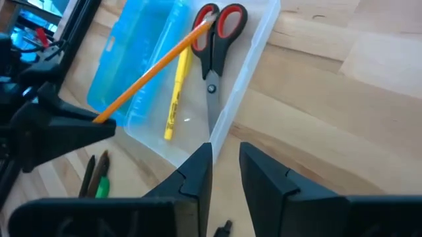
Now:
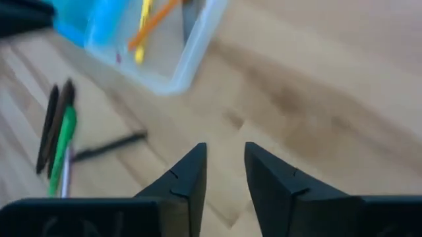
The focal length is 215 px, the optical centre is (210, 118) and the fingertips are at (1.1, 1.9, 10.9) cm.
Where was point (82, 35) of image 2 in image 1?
[124, 118]
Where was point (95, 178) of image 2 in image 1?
out of view
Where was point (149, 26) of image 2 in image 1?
[177, 111]
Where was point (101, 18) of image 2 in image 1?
[140, 104]
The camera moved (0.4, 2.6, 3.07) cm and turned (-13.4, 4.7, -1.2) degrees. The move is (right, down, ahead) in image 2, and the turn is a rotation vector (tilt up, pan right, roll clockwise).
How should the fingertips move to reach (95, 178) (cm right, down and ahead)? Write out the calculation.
Match in image 1: out of view, so can't triangulate
Depth by eye ~ 28.0 cm
Right of the camera ~ -15.1 cm
Down from the camera ~ 7.9 cm
Offset = (right, down, depth) - fingertips = (-15.1, 7.9, 28.0) - (1.1, 1.9, 10.9) = (-16.2, 6.0, 17.1) cm
If I closed now, would that point be between the fingertips? no
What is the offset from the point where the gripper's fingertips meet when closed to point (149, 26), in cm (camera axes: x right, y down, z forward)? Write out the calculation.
Match in image 1: (177, 111)
Lens distortion: small
Corrected for the turn = (177, 111) rotated by (13.4, -4.7, 1.2) degrees = (158, 58)
Disparity in y = 58 - 26 = 32 px
Pixels from centre = 58 - 118 = -60 px
Depth = (focal length * move down - pixels from centre * move ahead) / disparity = (215 * 2.6 - (-60) * 3.07) / 32 = (559 - (-184.2)) / 32 = 743.2 / 32 = 23.2 cm
Right of the camera = (x - centre x) * depth / focal length = (149 - 210) * 23.2 / 215 = -6.6 cm
Down from the camera = (y - centre y) * depth / focal length = (26 - 118) * 23.2 / 215 = -9.9 cm
Offset = (right, down, depth) - fingertips = (-6.6, -9.9, 23.2) - (1.1, 1.9, 10.9) = (-7.7, -11.8, 12.3) cm
If I closed now, would that point be between the fingertips? no
